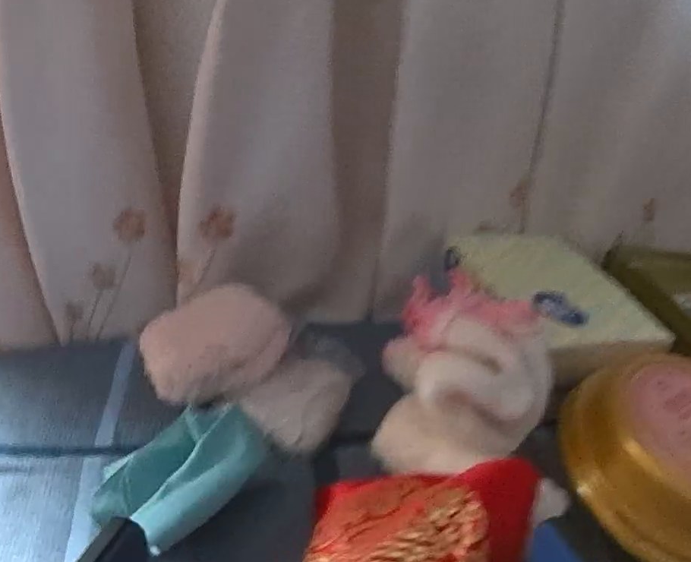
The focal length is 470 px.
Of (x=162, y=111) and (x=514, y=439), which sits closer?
(x=514, y=439)

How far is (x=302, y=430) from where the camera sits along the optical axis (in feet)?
0.60

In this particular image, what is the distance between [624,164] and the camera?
273 millimetres

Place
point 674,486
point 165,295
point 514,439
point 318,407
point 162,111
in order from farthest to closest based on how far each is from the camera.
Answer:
point 165,295 > point 162,111 > point 318,407 > point 514,439 > point 674,486

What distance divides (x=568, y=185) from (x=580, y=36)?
10.4 centimetres

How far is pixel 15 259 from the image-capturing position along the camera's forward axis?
0.716ft

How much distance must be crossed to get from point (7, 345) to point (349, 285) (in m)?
0.23

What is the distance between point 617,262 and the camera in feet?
0.96

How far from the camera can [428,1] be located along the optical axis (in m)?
0.20

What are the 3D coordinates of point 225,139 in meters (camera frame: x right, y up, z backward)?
(-0.055, 0.069, -0.208)

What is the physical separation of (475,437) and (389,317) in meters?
0.16

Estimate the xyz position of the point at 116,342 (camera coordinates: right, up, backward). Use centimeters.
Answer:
(-13.8, -3.2, -25.6)

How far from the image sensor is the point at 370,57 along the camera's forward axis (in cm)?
22.4

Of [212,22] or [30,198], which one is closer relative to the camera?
[212,22]

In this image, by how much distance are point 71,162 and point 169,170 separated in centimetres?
5.4

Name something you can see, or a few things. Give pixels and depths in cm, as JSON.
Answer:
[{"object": "teal cloth", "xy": [192, 469], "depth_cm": 15.0}, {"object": "pink fluffy toy", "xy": [229, 348], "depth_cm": 20.0}, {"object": "tin", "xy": [677, 463], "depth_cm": 12.0}]

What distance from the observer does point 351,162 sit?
0.25 metres

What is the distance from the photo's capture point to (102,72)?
18.9 cm
